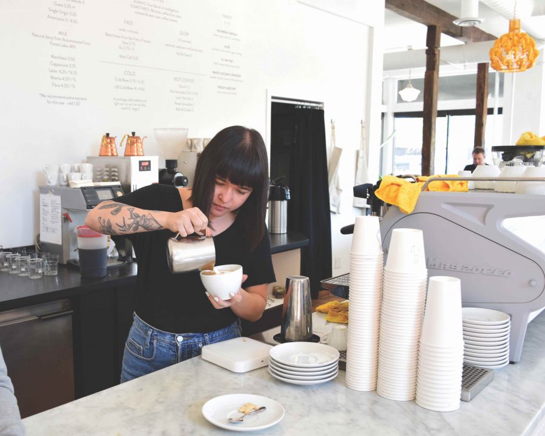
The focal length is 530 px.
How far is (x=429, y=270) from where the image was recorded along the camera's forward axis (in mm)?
1597

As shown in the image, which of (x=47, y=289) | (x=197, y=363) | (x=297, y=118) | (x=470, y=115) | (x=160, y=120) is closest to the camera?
(x=197, y=363)

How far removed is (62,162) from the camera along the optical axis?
3.06 meters

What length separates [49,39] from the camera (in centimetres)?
294

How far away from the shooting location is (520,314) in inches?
58.5

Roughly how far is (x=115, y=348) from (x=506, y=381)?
6.13ft

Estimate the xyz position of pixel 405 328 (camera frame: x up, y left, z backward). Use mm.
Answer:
(-251, -302, -1212)

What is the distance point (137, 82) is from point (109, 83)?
0.20 m

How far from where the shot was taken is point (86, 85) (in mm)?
3133

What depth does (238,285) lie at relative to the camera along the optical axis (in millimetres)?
1353

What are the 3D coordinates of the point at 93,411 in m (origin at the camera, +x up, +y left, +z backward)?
(-0.42, 0.38, -1.14)

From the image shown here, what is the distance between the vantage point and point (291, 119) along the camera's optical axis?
4.94m

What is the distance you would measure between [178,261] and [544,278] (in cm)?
98

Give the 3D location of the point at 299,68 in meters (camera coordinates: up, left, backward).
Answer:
(1.32, -0.24, -4.72)

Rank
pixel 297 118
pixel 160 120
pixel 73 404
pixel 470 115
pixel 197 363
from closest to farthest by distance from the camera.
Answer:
1. pixel 73 404
2. pixel 197 363
3. pixel 160 120
4. pixel 297 118
5. pixel 470 115

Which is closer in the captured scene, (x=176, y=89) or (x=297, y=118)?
(x=176, y=89)

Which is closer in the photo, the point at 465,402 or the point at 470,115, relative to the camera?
the point at 465,402

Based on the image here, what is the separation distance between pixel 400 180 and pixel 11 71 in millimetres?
2228

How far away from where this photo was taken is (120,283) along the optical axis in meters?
2.55

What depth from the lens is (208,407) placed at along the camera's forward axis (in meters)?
1.12

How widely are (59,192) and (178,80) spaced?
129 cm

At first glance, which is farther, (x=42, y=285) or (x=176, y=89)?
(x=176, y=89)

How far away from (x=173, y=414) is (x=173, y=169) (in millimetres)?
2301
